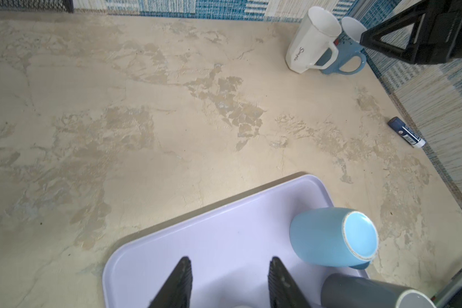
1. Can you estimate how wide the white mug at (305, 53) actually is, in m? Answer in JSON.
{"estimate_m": 0.102}
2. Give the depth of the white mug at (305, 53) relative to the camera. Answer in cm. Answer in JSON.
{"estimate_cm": 42.9}
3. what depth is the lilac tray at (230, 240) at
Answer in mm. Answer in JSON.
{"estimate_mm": 295}
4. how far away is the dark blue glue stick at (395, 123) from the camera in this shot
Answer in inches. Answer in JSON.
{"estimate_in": 19.7}
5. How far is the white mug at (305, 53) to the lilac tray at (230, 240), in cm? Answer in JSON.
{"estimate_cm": 40.9}
